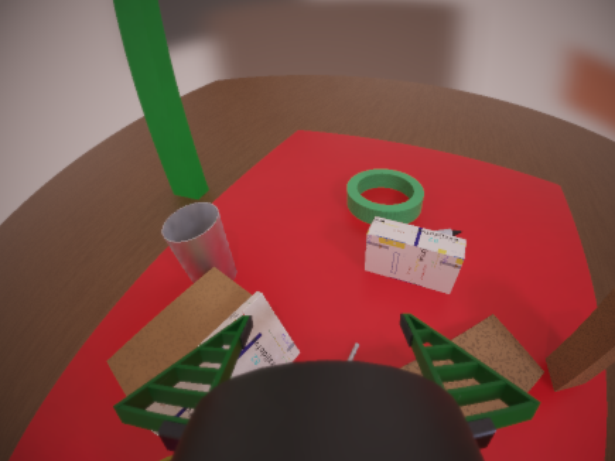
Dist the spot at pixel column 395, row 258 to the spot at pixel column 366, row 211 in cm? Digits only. 9.3
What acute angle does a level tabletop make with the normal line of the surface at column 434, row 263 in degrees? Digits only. 0
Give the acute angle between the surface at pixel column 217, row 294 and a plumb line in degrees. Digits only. 90
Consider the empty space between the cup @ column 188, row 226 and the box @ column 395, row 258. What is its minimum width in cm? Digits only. 13.8
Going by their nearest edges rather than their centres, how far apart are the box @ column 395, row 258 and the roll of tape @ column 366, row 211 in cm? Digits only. 4.8
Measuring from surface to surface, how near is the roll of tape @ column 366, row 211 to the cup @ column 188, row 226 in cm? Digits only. 16.1
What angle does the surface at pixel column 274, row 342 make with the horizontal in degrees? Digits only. 68
